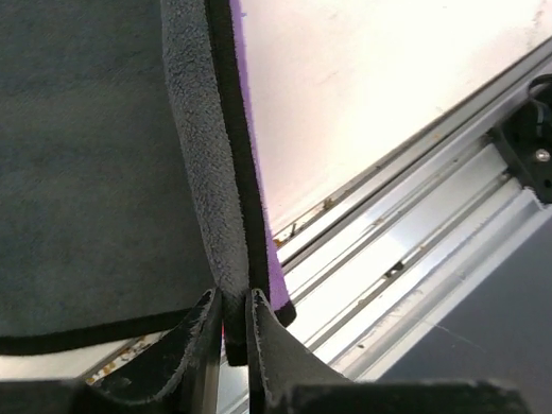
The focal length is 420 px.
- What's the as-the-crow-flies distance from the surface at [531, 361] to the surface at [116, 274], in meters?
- 0.289 m
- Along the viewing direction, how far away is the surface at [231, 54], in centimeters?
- 14.7 cm
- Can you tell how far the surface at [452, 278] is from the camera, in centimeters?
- 28.4 cm
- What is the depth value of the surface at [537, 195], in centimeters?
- 30.2 cm
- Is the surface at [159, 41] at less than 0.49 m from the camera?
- yes
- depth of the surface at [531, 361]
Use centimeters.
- 29.4 cm
